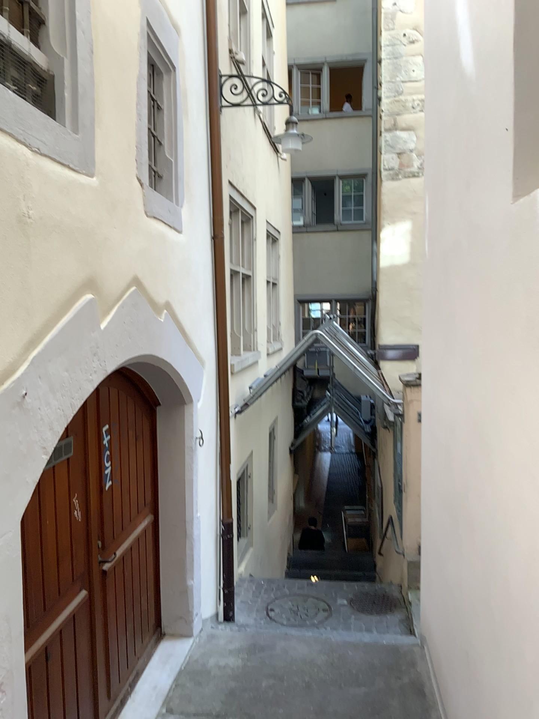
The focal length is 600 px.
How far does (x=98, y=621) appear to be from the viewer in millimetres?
3340

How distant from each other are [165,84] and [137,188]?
1047 mm

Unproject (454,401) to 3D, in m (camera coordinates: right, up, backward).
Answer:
(0.99, -0.24, -3.23)

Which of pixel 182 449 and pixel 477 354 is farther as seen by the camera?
pixel 182 449

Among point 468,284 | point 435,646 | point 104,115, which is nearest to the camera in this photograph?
point 104,115

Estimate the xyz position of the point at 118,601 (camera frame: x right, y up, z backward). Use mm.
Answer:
(-931, -1485, -3654)

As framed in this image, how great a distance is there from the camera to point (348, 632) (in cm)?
467

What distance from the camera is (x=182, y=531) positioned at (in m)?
4.44

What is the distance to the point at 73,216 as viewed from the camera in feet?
7.79

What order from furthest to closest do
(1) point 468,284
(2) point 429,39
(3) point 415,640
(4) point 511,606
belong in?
(3) point 415,640 > (2) point 429,39 > (1) point 468,284 > (4) point 511,606

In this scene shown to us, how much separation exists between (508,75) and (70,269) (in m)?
1.78

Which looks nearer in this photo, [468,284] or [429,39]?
[468,284]

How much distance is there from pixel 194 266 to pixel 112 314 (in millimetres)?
1818

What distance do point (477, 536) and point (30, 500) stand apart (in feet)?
6.32

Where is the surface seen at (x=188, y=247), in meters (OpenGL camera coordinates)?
(-0.60, 0.81, -4.39)

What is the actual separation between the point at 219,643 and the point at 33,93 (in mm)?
3860

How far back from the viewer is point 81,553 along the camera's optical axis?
122 inches

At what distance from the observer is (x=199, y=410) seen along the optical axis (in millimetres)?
4535

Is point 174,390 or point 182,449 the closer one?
point 174,390

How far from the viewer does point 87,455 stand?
3162 mm

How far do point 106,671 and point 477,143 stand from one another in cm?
345

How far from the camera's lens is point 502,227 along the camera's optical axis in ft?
7.23

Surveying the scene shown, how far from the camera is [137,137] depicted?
3100 mm
